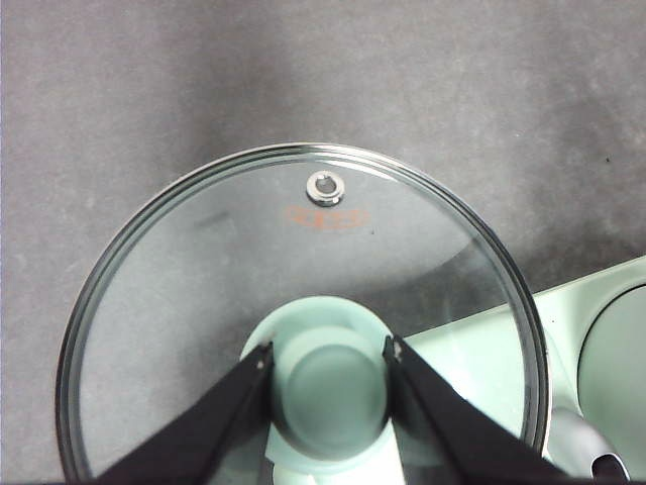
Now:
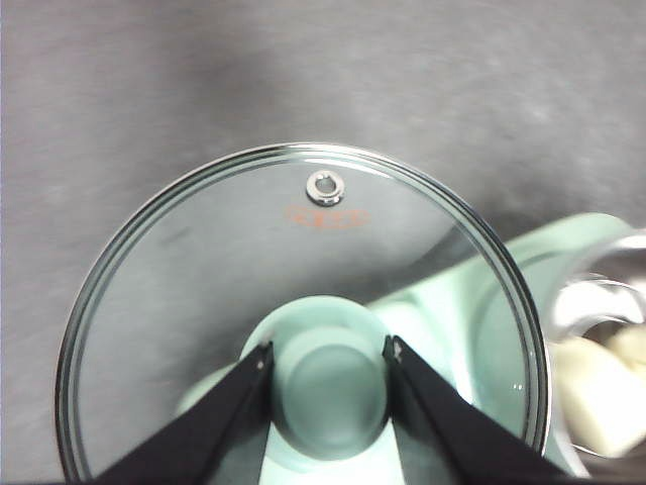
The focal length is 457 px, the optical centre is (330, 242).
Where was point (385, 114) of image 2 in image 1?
[484, 130]
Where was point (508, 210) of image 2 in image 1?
[604, 233]
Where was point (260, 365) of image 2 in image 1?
on the gripper
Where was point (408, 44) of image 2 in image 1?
[510, 63]
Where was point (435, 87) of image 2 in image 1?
[535, 106]
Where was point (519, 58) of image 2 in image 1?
[619, 83]
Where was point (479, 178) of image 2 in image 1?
[577, 199]
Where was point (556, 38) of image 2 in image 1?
out of view
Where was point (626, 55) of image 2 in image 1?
out of view
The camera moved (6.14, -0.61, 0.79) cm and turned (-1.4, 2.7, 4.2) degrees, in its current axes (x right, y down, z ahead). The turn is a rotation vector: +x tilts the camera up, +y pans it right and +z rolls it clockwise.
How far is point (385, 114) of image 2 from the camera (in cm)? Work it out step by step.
Match in image 1: (484, 130)
Lens distortion: small
Corrected for the turn = (484, 130) rotated by (1.4, -2.7, -4.2) degrees = (452, 110)
Parallax in x = 452 − 385 = 67 px
Pixels from centre = 452 − 330 = 122 px
Depth = (focal length × move right − pixels from centre × move ahead) ÷ parallax = (457 × 6.14 − 122 × 0.79) ÷ 67 = (2805.98 − 96.38) ÷ 67 = 2709.6 ÷ 67 = 40.4 cm
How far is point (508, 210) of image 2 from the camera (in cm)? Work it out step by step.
Match in image 1: (604, 233)
Lens distortion: small
Corrected for the turn = (604, 233) rotated by (1.4, -2.7, -4.2) degrees = (574, 203)
Parallax in x = 574 − 508 = 66 px
Pixels from centre = 574 − 330 = 244 px
Depth = (focal length × move right − pixels from centre × move ahead) ÷ parallax = (457 × 6.14 − 244 × 0.79) ÷ 66 = (2805.98 − 192.76) ÷ 66 = 2613.22 ÷ 66 = 39.6 cm
